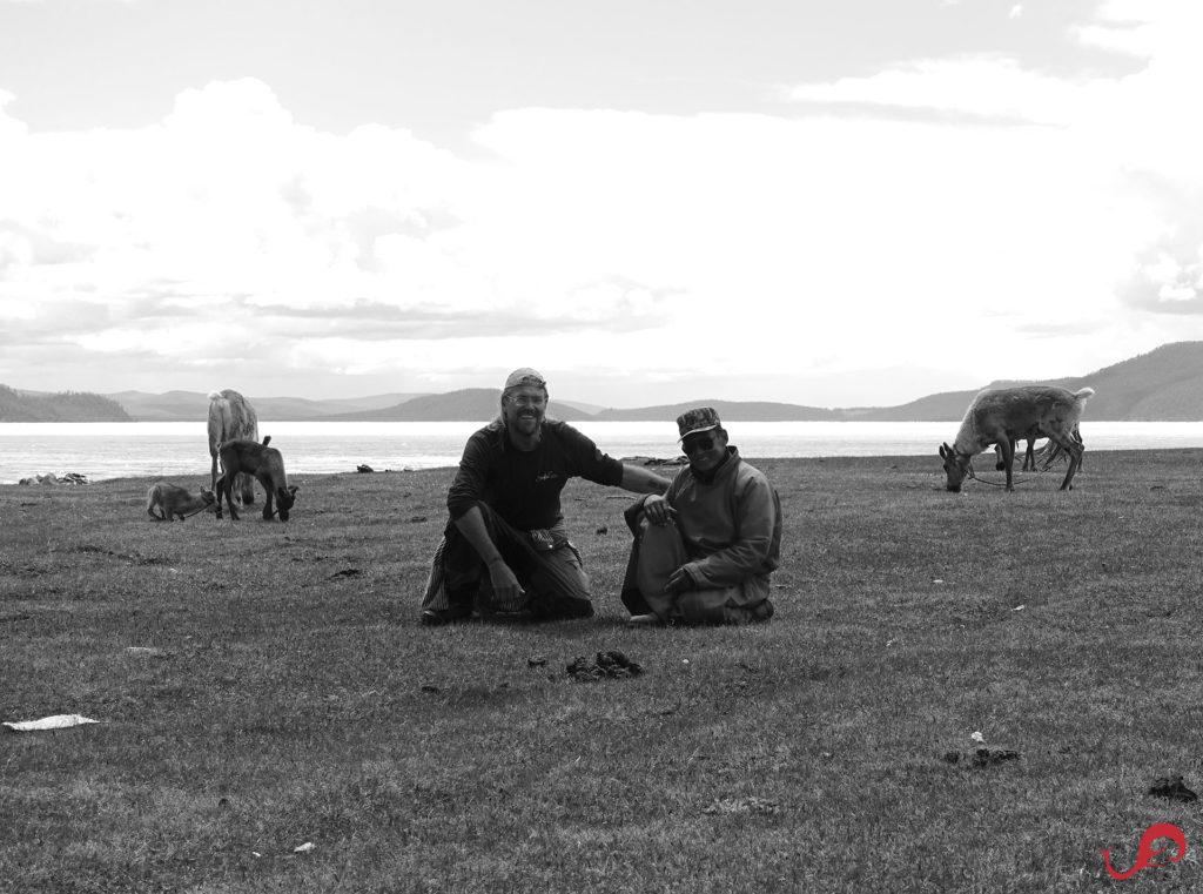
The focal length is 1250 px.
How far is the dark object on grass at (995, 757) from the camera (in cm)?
751.2
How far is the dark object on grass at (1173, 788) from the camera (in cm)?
675.4
